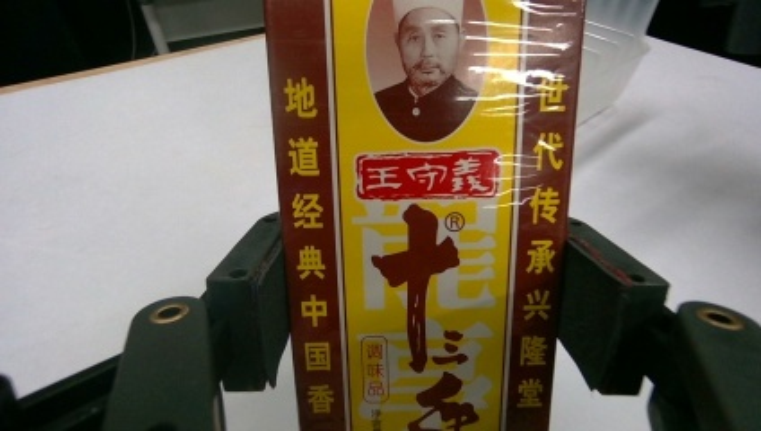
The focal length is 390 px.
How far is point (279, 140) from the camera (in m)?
0.073
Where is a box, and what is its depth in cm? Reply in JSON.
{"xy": [426, 157], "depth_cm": 7.4}
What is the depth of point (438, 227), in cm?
7.7
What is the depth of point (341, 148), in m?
0.074
